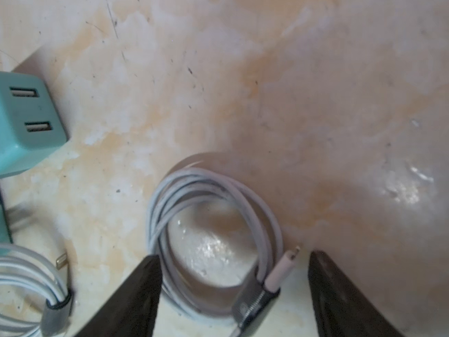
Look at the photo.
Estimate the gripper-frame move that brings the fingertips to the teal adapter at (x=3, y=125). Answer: left: 11.2 cm / up: 4.5 cm / forward: 4.0 cm
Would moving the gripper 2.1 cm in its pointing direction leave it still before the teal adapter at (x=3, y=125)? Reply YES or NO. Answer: YES
